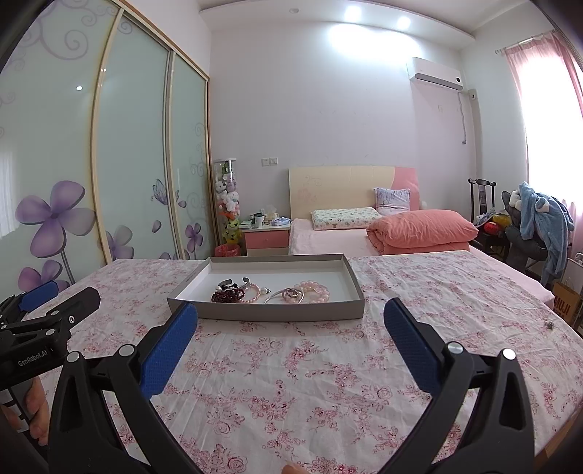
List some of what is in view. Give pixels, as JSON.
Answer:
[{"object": "chunky pink bead bracelet", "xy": [316, 288]}, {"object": "dark red beaded bracelet", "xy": [227, 296]}, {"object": "thin silver bangle", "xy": [282, 296]}]

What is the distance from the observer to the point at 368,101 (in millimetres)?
2087

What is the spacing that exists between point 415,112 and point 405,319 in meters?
2.88

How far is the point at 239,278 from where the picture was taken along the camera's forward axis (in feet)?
1.55

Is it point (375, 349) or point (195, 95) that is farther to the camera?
point (195, 95)

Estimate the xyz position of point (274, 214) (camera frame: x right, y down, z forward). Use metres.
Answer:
(-0.179, -0.226, 2.323)

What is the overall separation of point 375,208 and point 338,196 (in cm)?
41.7

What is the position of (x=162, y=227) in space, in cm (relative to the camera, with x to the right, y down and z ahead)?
(-95.5, -6.7, 147.0)

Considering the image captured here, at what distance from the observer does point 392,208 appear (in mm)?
2154

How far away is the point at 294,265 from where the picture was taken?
0.51 meters

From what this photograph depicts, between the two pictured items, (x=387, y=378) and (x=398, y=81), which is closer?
(x=387, y=378)

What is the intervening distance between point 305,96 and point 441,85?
1.87 metres

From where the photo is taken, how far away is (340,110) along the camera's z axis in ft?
7.00

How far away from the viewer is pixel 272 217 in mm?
2310

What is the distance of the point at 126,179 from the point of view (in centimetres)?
105.6

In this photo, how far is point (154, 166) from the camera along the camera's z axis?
135.0 centimetres

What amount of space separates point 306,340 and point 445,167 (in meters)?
2.90

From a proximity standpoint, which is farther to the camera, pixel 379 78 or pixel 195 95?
pixel 379 78
